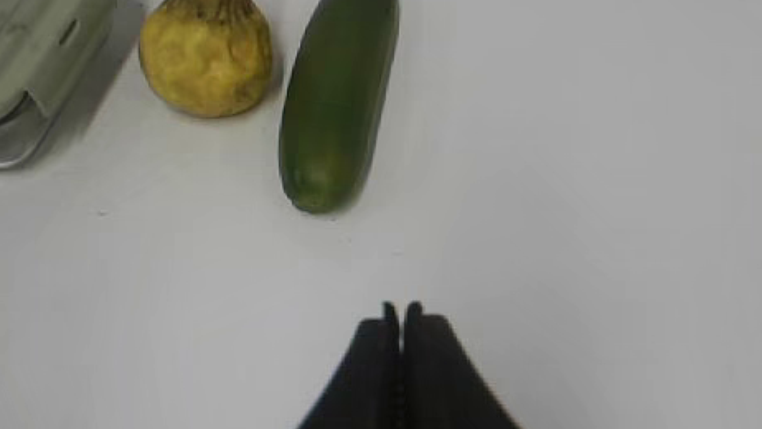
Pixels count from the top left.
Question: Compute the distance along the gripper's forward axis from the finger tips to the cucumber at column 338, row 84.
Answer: approx. 0.297 metres

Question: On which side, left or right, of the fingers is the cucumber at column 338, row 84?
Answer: left

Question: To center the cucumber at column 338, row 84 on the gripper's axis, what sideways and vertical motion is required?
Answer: left: 0.025 metres, then down: 0.041 metres

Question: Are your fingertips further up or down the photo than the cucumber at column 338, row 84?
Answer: down

